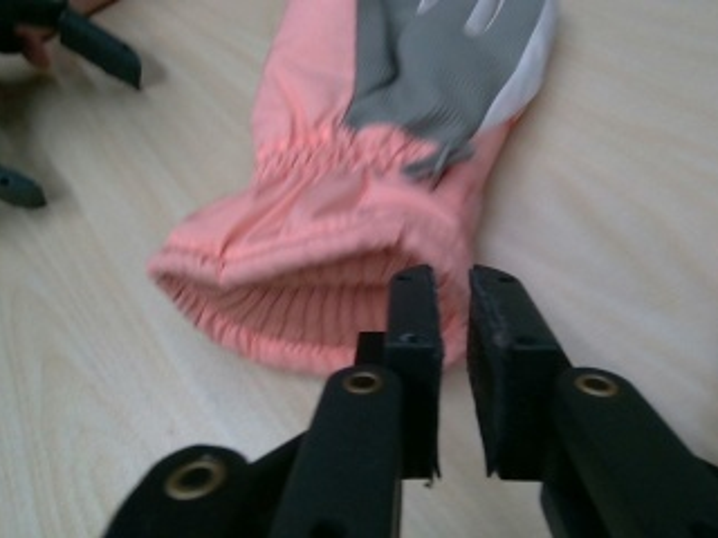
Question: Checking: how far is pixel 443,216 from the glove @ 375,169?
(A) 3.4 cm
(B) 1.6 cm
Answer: A

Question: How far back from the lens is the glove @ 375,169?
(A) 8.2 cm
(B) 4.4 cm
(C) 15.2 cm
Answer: C

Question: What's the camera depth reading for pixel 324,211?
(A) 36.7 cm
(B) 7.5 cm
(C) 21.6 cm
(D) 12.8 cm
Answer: D

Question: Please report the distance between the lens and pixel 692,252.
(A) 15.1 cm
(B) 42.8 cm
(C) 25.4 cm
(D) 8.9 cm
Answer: A

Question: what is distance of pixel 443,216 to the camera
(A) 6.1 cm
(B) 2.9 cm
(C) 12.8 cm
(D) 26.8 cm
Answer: C

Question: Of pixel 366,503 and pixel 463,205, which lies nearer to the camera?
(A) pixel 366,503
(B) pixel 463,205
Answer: A

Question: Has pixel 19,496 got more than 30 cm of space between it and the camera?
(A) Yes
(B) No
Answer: B

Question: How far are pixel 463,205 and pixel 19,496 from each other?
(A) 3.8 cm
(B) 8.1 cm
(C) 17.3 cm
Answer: C

